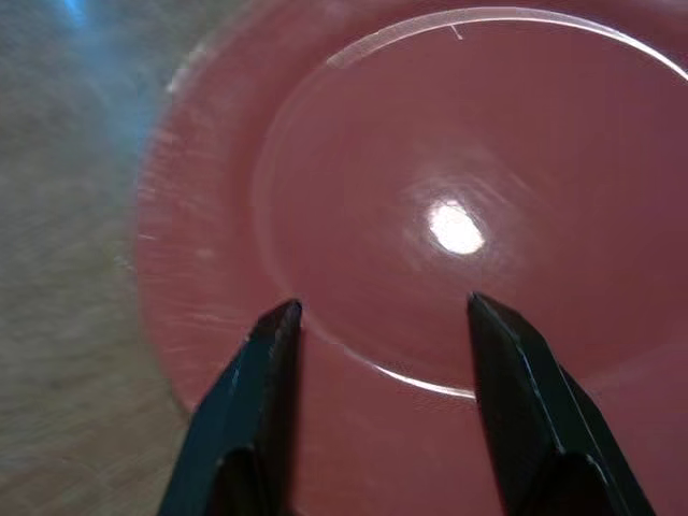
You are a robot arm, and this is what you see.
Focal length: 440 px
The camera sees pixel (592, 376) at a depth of 4 in.
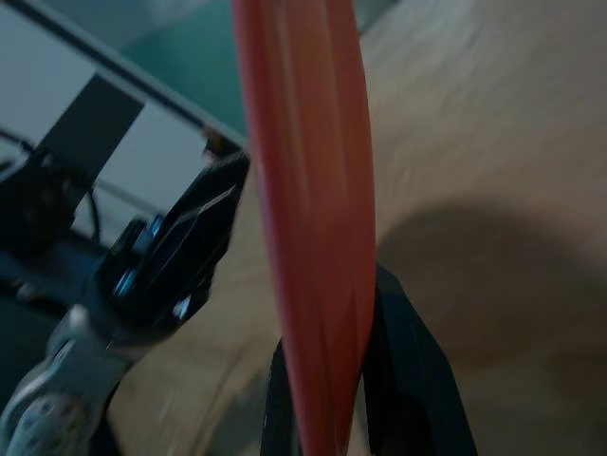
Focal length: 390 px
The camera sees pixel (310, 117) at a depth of 3 in.
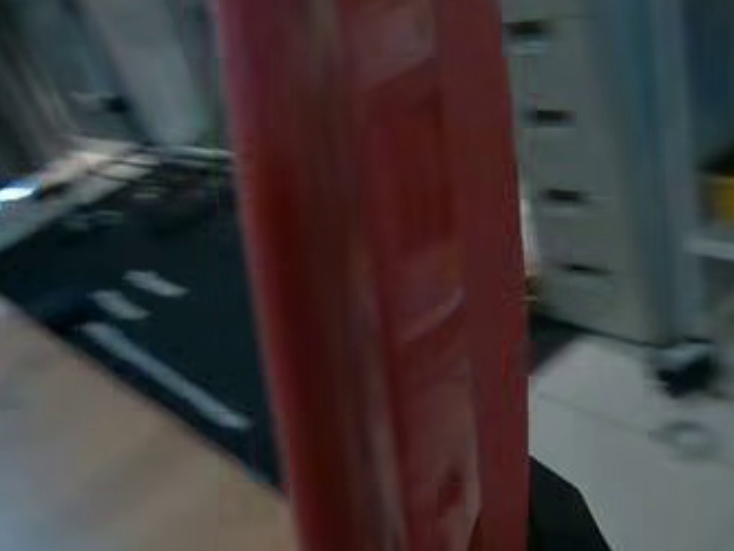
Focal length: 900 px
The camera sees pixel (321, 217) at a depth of 3 in.
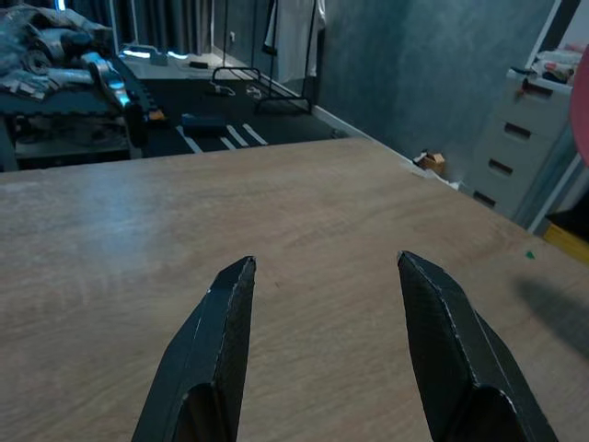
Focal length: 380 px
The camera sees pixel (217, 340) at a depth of 3 in.
